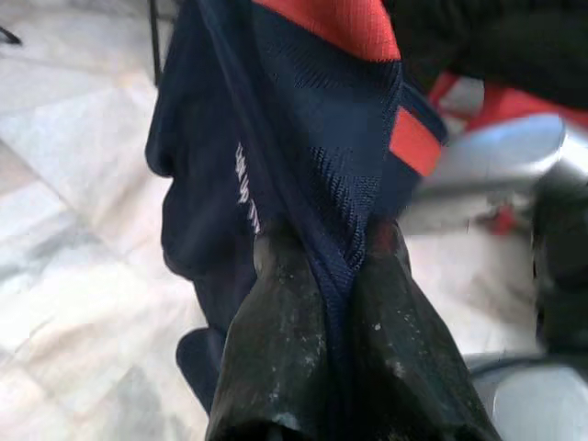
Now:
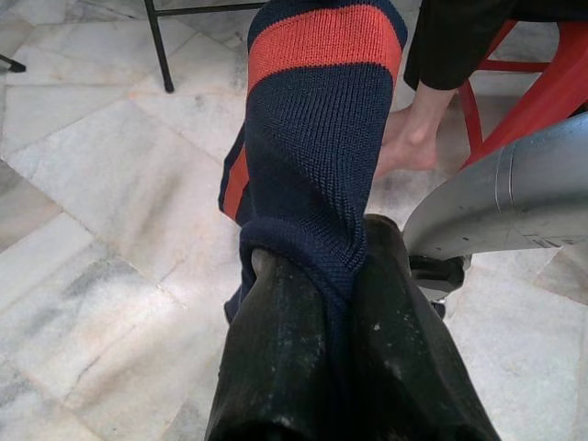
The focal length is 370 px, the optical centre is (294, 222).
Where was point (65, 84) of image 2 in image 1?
[59, 64]
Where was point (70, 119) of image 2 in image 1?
[59, 97]
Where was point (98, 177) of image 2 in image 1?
[79, 153]
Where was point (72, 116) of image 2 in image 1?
[61, 94]
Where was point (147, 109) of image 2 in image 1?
[134, 99]
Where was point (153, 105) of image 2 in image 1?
[141, 96]
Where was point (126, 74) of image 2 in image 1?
[119, 65]
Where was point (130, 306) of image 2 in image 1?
[93, 273]
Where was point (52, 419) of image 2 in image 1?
out of view
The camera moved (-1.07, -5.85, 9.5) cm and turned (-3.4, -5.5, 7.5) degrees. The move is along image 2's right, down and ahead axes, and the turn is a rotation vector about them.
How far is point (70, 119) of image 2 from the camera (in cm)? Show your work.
In image 1: (59, 97)
Lens distortion: small
Corrected for the turn = (59, 97) rotated by (3.4, 5.5, -7.5) degrees = (87, 108)
Parallax in x = 87 - 70 = 17 px
Pixels from centre = 87 - 294 = -207 px
Depth = (focal length * move right - pixels from centre * move ahead) / parallax = (370 * (-1.07) - (-207) * 9.5) / 17 = (-395.9 - (-1966.5)) / 17 = 1570.6 / 17 = 92.4 cm
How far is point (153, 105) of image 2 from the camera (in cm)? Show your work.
In image 1: (141, 96)
Lens distortion: small
Corrected for the turn = (141, 96) rotated by (3.4, 5.5, -7.5) degrees = (162, 95)
Parallax in y = 95 - 105 = -10 px
Pixels from centre = 95 - 222 = -127 px
Depth = (focal length * move down - pixels from centre * move ahead) / parallax = (370 * (-5.85) - (-127) * 9.5) / (-10) = (-2164.5 - (-1206.5)) / (-10) = -958 / (-10) = 95.8 cm
